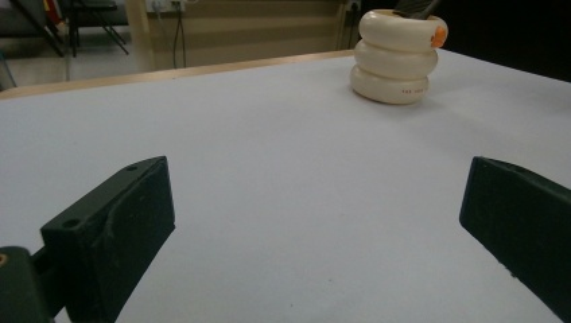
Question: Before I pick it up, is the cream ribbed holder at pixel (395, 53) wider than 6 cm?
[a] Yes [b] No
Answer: [a]

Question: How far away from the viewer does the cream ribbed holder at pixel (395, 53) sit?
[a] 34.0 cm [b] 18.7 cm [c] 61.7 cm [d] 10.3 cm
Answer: [a]

